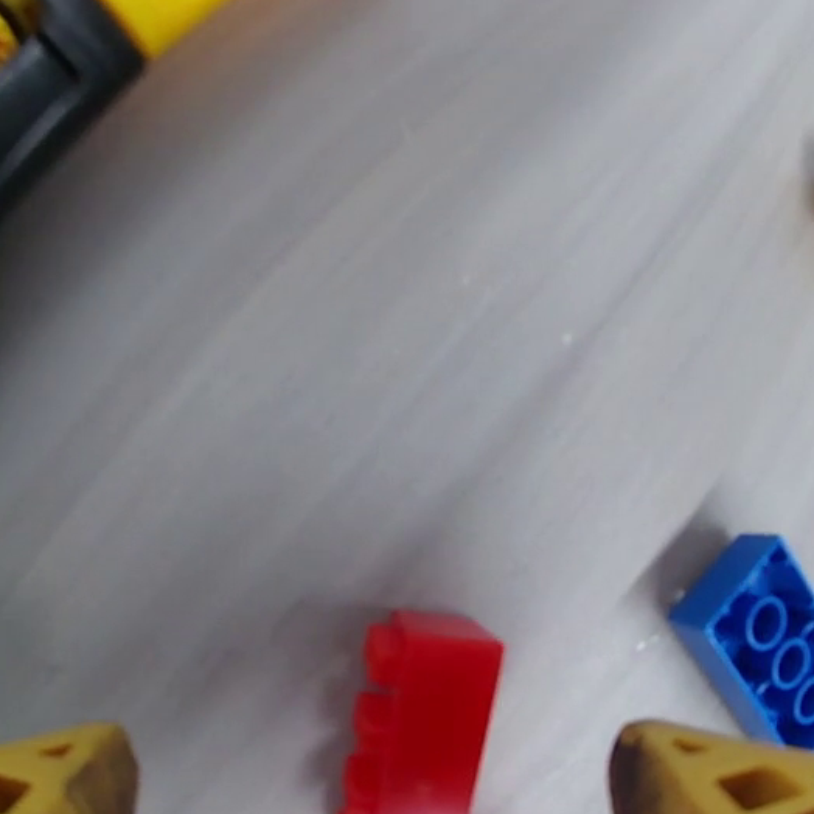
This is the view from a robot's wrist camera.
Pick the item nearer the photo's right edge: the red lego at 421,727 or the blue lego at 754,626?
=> the blue lego
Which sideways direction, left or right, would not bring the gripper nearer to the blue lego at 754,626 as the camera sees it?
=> left
